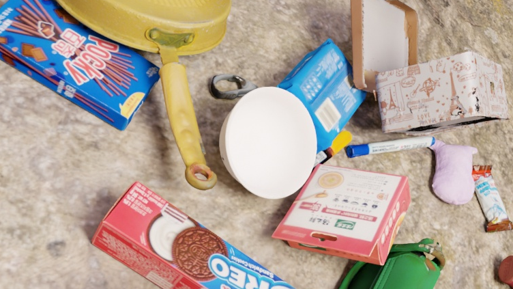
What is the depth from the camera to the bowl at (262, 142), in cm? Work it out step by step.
Edge pixels: (268, 86), (268, 199)
Real span across the view ≈ 12.3 cm
Span in the image = 199 − 86 = 113 px
Focal length ≈ 630 px
Depth = focal length × real span ÷ span in the image = 630 × 12.3 ÷ 113 = 68.6 cm
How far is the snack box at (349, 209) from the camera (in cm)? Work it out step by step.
Edge pixels: (272, 237), (407, 179)
Real span across the view ≈ 16.2 cm
Span in the image = √((407 − 272)² + (237 − 179)²) = 147 px
Depth = focal length × real span ÷ span in the image = 630 × 16.2 ÷ 147 = 69.4 cm
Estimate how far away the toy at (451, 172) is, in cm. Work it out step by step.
Edge pixels: (455, 144), (455, 205)
Real span across the view ≈ 8.4 cm
Span in the image = 205 − 144 = 61 px
Depth = focal length × real span ÷ span in the image = 630 × 8.4 ÷ 61 = 86.8 cm
